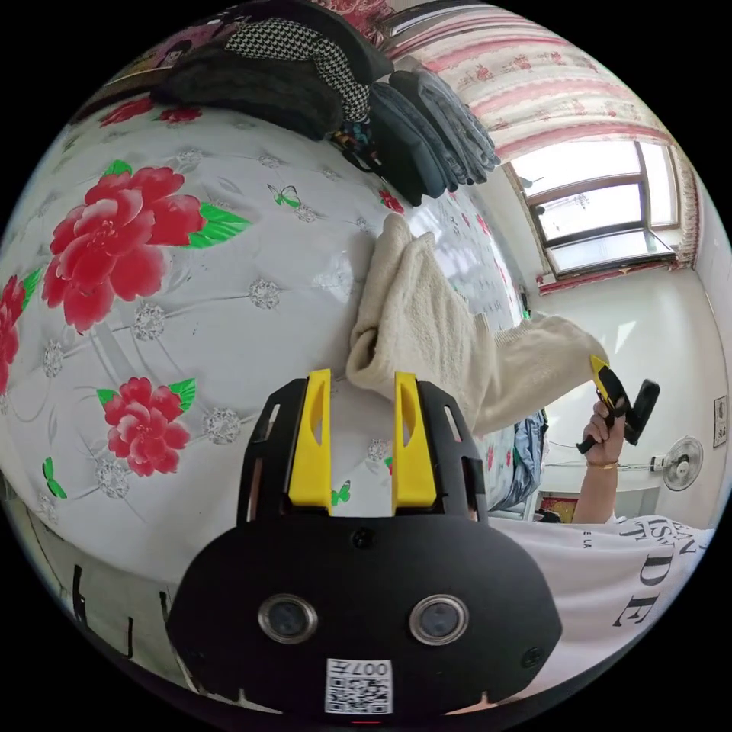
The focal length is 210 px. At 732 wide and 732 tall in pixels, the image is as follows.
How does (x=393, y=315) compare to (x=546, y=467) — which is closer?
(x=393, y=315)

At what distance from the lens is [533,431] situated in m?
0.948

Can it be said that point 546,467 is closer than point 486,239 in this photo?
No

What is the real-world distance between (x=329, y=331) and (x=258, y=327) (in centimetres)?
9.1

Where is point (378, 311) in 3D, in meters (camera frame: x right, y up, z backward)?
(0.013, 0.081, -0.276)

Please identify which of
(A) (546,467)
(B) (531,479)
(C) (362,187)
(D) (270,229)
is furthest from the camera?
(A) (546,467)

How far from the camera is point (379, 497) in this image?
0.280 meters

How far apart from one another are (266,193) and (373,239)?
7.99 inches

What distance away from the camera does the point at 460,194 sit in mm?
1023

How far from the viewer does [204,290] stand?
168mm

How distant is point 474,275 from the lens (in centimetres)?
76.1

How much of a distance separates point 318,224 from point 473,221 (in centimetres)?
127.7

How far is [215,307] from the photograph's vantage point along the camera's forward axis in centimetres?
17.6

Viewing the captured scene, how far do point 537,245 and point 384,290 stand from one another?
2.391 m

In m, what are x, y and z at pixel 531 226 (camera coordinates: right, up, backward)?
(1.527, 1.377, -1.374)

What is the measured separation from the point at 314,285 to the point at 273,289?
0.057 metres

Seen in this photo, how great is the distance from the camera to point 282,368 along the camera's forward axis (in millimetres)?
221

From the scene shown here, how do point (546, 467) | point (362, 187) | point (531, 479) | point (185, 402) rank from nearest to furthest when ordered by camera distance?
point (185, 402), point (362, 187), point (531, 479), point (546, 467)

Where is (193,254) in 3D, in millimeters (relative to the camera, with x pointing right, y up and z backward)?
(-182, 123, -157)

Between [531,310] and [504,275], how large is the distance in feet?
4.109

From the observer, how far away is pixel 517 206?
1244mm

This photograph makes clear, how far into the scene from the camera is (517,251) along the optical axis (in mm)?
1700
